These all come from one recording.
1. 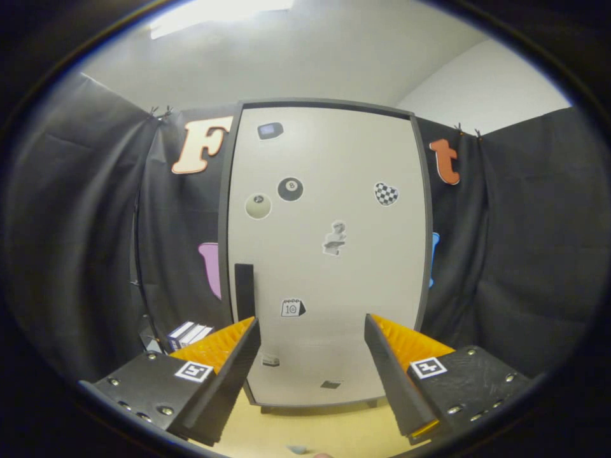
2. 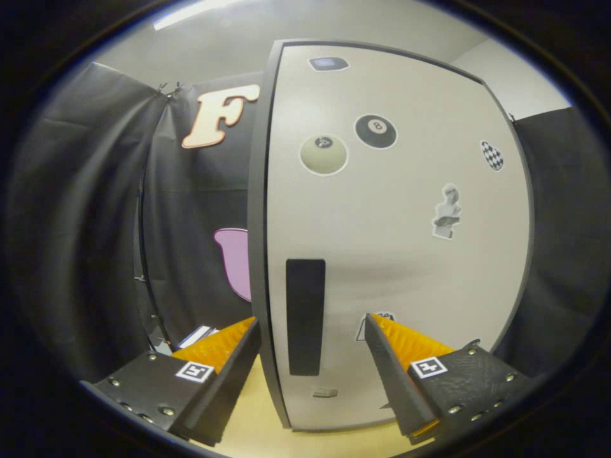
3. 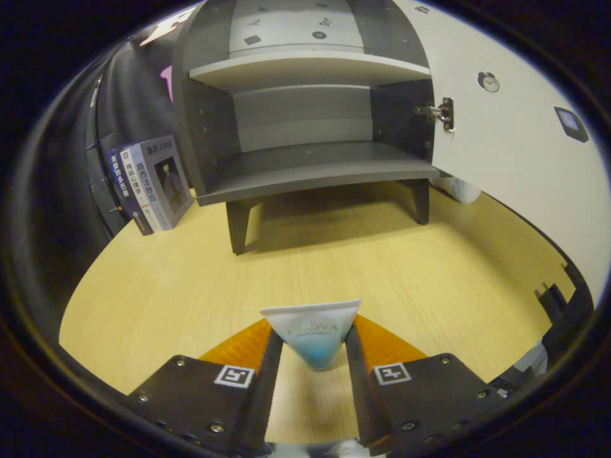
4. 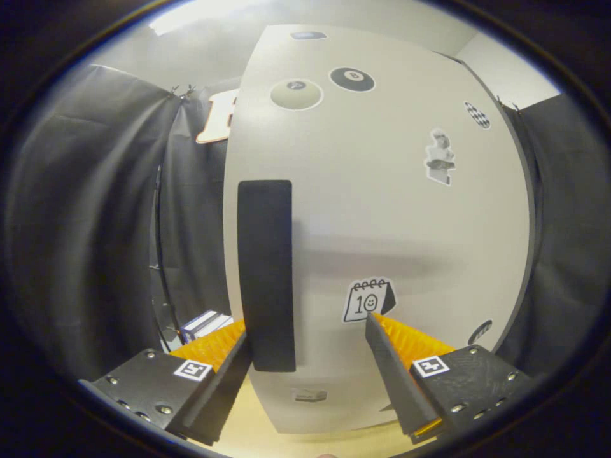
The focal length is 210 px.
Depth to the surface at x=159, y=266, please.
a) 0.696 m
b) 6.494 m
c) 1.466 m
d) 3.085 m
a) 0.696 m
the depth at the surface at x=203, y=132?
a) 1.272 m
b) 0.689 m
b) 0.689 m
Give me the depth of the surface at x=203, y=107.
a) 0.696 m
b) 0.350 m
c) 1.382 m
a) 0.696 m
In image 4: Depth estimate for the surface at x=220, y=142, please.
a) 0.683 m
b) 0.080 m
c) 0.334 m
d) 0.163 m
a) 0.683 m
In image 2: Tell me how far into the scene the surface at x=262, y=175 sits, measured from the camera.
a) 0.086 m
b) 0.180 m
b) 0.180 m
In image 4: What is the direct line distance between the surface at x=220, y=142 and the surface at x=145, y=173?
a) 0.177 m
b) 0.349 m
b) 0.349 m
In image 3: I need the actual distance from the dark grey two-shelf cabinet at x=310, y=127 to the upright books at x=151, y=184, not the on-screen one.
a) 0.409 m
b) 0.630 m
a) 0.409 m
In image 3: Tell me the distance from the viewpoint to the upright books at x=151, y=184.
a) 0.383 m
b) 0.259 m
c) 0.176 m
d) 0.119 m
a) 0.383 m
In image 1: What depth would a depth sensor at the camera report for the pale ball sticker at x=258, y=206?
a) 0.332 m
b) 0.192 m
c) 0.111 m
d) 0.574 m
a) 0.332 m
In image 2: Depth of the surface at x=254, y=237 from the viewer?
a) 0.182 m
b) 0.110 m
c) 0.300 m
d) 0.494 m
a) 0.182 m
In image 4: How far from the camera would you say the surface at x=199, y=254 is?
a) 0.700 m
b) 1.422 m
a) 0.700 m
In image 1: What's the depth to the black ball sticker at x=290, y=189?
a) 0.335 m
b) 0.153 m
a) 0.335 m
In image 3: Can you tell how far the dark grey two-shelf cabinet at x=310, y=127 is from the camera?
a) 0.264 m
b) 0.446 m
b) 0.446 m
